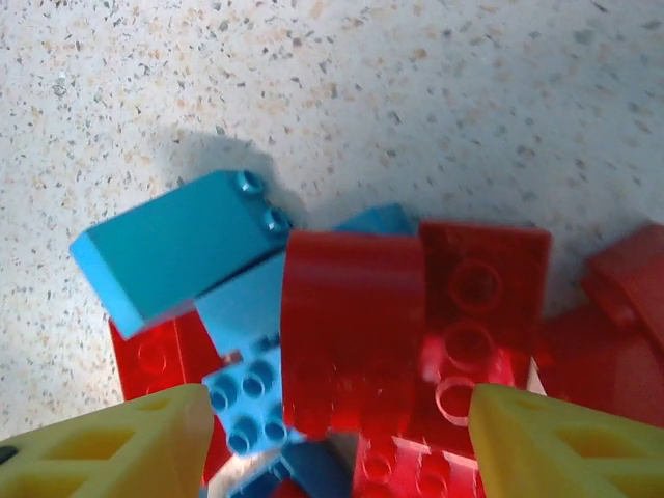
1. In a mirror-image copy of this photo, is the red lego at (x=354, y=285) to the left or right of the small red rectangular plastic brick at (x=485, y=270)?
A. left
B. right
B.
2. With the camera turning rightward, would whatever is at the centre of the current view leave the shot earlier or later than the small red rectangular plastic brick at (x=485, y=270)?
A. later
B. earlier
B.
